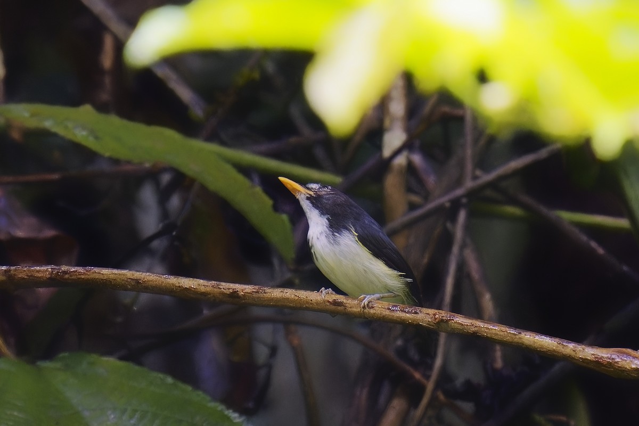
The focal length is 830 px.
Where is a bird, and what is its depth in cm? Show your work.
Pixel: (352, 246)
Edges: (280, 176), (413, 305)
Size in the image = sqrt((413 - 280)^2 + (305 - 176)^2) = 185 px
True size: about 9.4 cm
Distance from the camera = focal length * true size / size in the image = 830 * 9.4 / 185 = 42.2 cm
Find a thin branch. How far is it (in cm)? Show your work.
Pixel: (472, 187)
Edges: (386, 229), (557, 145)
Size in the image = sqrt((557 - 386)^2 + (229 - 145)^2) = 191 px
True size: about 11.1 cm
Distance from the camera = focal length * true size / size in the image = 830 * 11.1 / 191 = 48.2 cm
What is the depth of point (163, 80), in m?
0.553
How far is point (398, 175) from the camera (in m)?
0.501
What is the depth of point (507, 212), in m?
0.493
